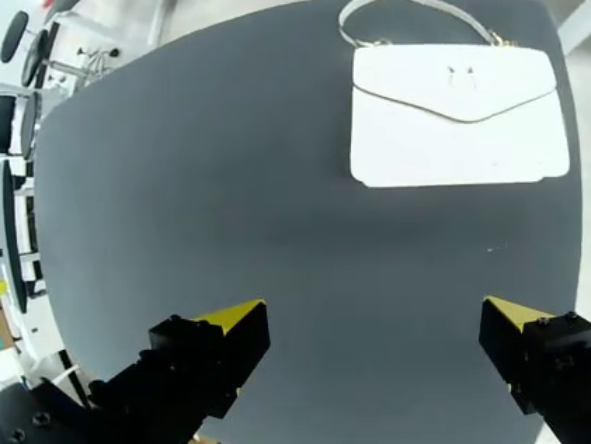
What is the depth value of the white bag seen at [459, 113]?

199 millimeters

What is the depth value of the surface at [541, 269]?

238 millimeters

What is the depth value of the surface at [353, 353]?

324 millimeters

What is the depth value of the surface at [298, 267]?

335 millimeters

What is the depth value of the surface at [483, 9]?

227 millimeters

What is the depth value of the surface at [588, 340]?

45 millimeters

